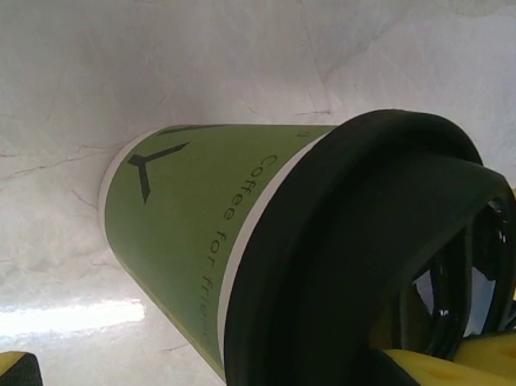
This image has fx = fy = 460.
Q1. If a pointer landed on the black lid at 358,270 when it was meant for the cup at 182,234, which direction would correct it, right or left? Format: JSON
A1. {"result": "left"}

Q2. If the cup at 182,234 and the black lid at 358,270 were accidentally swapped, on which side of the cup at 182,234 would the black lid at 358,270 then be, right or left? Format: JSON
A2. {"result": "left"}

